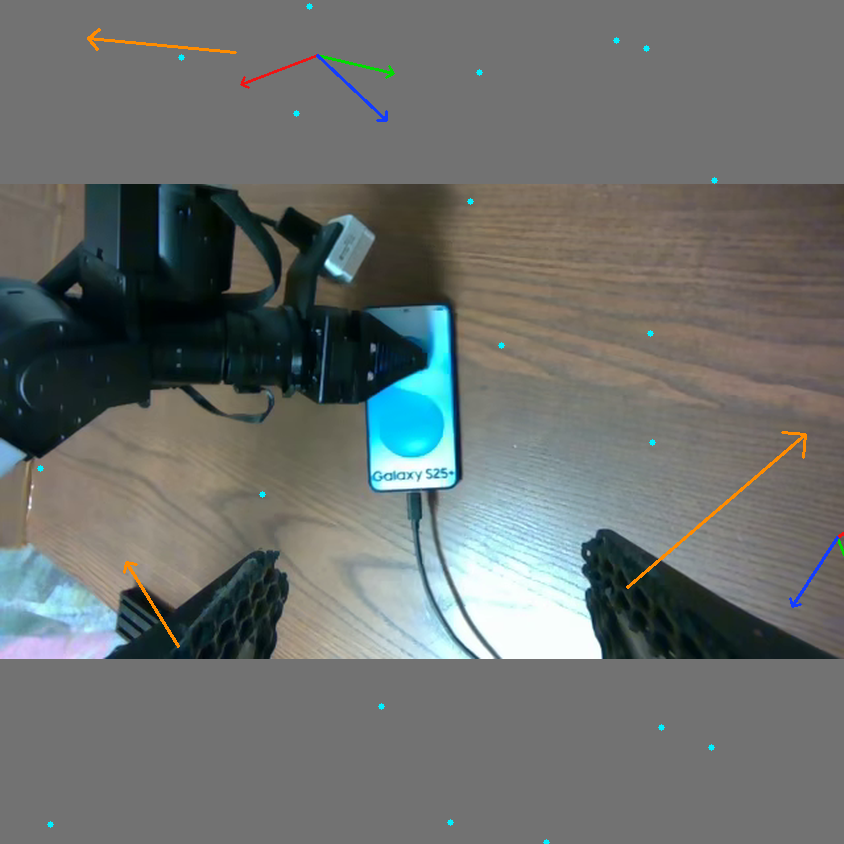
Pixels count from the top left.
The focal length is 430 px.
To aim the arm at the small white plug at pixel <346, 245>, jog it 0.05 metres to the left and 0.06 metres up.
